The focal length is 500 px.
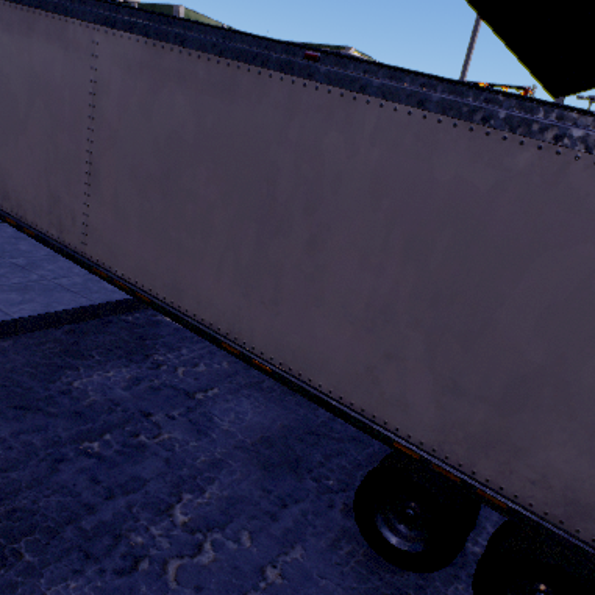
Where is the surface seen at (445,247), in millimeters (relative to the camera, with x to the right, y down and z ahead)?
(1126, -354, 3908)

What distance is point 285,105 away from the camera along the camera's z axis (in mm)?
4522

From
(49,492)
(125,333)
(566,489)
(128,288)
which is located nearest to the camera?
(566,489)

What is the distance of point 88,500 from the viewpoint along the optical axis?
452cm

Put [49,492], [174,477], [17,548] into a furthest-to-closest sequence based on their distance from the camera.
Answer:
[174,477] → [49,492] → [17,548]

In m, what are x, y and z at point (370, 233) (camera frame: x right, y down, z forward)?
(0.60, -0.50, 4.23)

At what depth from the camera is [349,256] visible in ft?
14.3

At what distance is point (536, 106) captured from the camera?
3519 millimetres

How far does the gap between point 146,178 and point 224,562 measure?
3999 mm

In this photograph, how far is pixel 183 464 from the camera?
531 cm

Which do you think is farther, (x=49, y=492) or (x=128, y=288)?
(x=128, y=288)

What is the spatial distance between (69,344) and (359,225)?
5.00 meters

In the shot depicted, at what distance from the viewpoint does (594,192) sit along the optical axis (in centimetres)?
335

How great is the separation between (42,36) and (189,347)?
170 inches

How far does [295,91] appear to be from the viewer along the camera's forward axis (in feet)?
14.6

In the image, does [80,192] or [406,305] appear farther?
[80,192]

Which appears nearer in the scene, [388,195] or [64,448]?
[388,195]

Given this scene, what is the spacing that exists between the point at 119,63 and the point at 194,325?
2.77 m

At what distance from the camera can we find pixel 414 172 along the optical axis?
13.0ft

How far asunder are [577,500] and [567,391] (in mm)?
858

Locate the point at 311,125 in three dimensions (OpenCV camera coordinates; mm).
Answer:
(115, -1383, 4410)

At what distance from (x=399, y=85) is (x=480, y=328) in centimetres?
190

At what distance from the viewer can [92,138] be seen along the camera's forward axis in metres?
5.96
